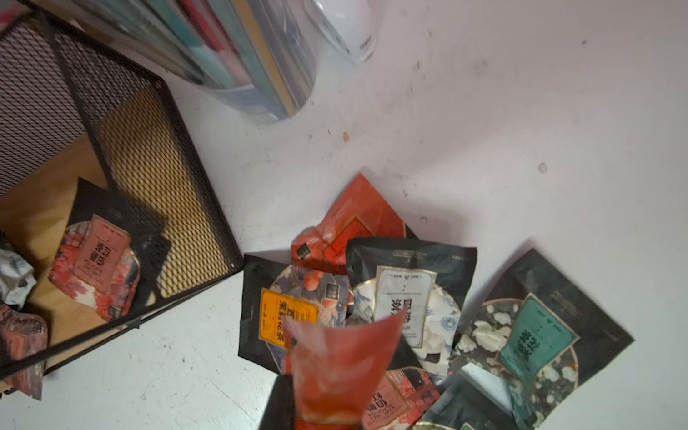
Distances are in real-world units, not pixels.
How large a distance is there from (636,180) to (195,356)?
0.33 meters

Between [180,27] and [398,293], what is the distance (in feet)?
0.55

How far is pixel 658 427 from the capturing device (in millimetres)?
206

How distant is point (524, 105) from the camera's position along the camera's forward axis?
206 mm

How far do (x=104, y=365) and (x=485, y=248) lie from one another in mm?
327

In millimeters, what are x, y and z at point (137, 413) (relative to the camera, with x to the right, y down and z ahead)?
(-182, 163, 252)

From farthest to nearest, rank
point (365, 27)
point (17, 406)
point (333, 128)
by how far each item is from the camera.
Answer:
point (17, 406) > point (333, 128) > point (365, 27)

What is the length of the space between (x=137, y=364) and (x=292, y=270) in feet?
0.55

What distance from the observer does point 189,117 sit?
0.23 metres

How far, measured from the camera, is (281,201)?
0.23 meters

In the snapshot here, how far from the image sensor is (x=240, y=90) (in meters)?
0.16

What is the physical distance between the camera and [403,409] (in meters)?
0.22

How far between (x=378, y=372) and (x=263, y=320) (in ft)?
0.57

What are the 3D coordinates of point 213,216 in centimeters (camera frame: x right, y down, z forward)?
(-10.0, 0.1, 22.4)

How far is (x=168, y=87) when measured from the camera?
0.767ft

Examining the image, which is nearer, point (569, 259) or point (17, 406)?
point (569, 259)

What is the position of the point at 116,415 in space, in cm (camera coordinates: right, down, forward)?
(-20.4, 16.8, 25.4)

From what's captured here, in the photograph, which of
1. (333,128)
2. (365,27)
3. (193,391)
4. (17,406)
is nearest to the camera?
(365,27)

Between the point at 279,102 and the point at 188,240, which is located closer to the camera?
the point at 279,102

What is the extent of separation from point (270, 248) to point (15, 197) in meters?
0.23

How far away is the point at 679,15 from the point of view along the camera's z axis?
7.70 inches

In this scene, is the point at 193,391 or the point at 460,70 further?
the point at 193,391

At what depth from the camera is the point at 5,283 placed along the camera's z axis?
0.23 m
